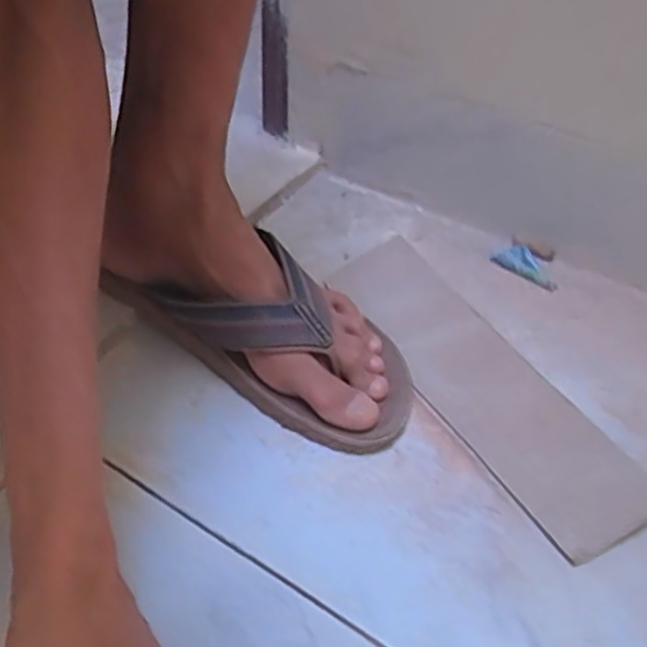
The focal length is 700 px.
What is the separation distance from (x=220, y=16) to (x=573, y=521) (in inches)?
13.74

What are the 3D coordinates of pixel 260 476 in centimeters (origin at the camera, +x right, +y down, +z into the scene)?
(-4.2, 10.2, 45.7)

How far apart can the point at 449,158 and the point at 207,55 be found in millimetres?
273

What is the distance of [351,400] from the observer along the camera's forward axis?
458 millimetres

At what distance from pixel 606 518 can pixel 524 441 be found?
2.67 inches

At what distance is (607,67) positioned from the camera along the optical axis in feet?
1.536

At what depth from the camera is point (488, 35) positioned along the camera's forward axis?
515mm

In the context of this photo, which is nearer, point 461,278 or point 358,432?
point 358,432

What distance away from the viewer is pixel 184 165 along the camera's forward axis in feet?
1.442

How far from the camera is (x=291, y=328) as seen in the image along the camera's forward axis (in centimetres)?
45.7

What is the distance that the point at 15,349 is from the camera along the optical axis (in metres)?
0.280

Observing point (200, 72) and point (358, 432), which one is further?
point (358, 432)

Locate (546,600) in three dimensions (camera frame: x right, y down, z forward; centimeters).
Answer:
(12.6, 15.8, 39.9)

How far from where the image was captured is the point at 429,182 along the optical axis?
642 mm

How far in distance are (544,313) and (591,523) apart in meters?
0.187

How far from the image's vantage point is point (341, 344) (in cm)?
48.4

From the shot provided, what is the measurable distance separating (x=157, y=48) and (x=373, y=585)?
33.2 centimetres

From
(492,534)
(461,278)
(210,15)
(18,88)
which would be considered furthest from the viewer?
(461,278)

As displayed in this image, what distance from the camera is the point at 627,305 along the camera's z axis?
1.890ft

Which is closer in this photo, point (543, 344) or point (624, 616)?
point (624, 616)

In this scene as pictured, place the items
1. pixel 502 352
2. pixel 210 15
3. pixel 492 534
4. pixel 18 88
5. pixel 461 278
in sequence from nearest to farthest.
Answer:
pixel 18 88 → pixel 210 15 → pixel 492 534 → pixel 502 352 → pixel 461 278

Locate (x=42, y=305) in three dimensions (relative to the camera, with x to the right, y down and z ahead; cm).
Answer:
(-11.7, -0.8, 28.5)

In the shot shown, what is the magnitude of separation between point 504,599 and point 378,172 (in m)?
0.404
